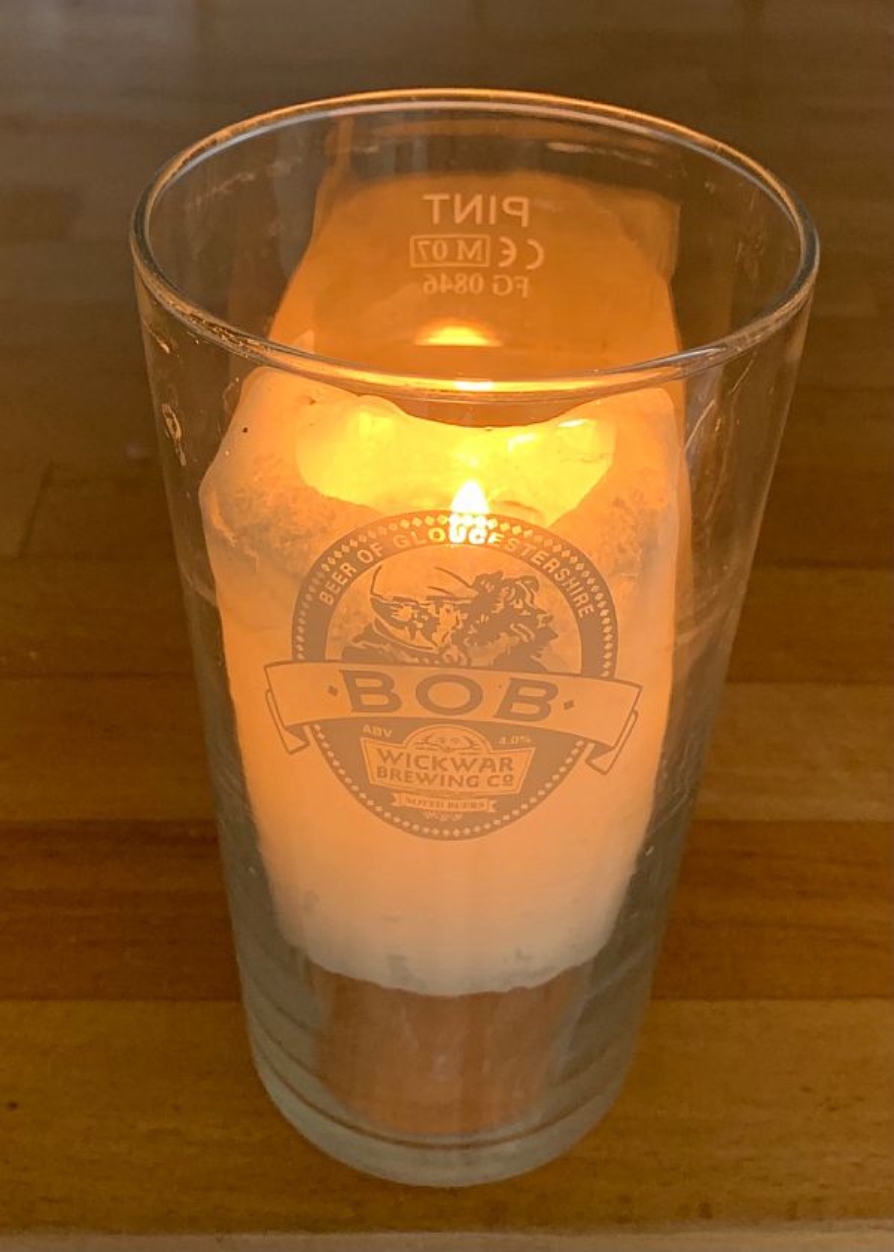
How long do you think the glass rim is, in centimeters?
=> 8.8
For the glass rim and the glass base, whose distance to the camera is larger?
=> glass base
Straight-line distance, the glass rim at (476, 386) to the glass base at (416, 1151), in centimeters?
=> 13.6
